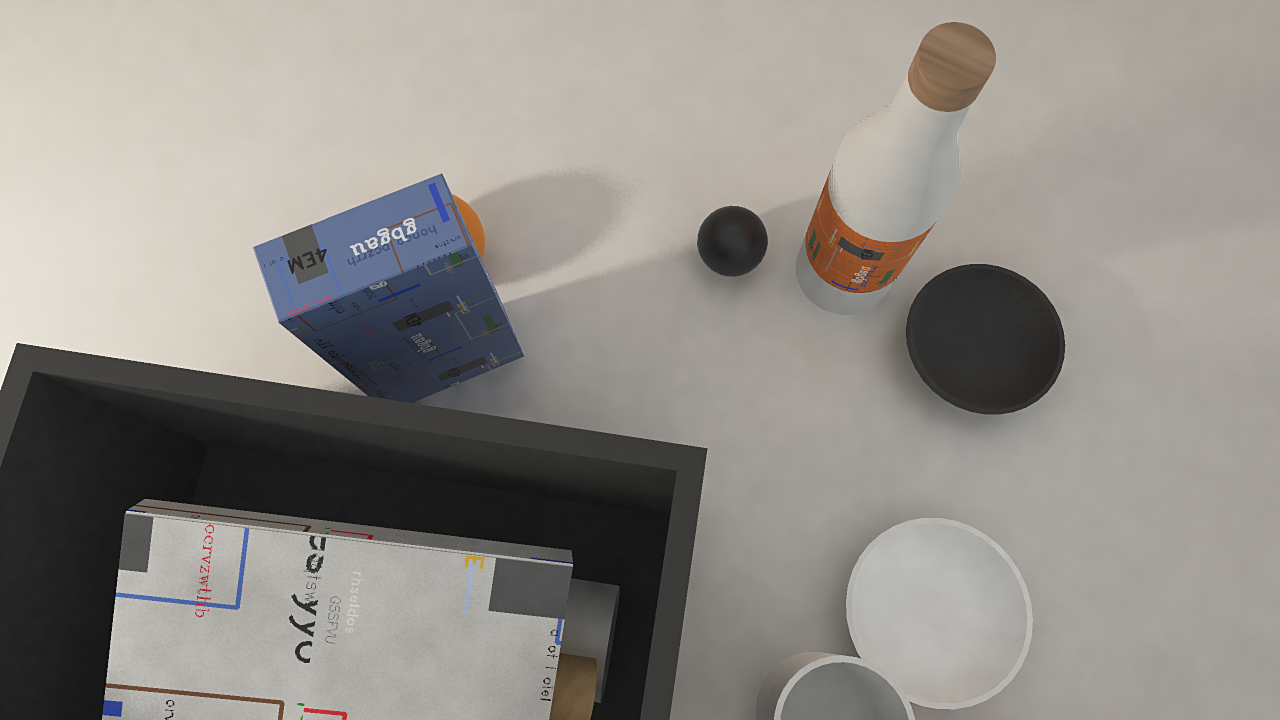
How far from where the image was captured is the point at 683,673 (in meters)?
0.531

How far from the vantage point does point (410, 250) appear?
412mm

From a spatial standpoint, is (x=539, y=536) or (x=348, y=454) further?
(x=539, y=536)

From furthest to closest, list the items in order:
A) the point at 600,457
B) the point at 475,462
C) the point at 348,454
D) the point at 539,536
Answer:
the point at 539,536
the point at 348,454
the point at 475,462
the point at 600,457

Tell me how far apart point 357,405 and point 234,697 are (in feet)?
0.441

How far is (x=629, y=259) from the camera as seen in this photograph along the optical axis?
0.599m

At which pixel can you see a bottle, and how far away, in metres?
(894, 175), 0.432 metres

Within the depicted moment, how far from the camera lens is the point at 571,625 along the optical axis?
479mm

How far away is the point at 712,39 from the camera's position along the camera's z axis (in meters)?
0.641

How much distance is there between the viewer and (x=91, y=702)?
486 millimetres

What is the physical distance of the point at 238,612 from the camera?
0.399 m

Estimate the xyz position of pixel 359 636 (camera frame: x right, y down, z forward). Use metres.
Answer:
(-0.120, 0.118, 0.406)

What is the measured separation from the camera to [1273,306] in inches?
23.02

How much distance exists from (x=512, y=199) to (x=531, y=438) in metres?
0.257

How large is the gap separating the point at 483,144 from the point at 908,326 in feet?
0.963

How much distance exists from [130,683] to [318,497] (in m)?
0.171

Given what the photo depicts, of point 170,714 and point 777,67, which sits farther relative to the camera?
point 777,67

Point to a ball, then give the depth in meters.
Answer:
(732, 241), 0.557 meters

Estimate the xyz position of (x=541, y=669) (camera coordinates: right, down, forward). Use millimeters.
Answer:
(-43, 135, 416)
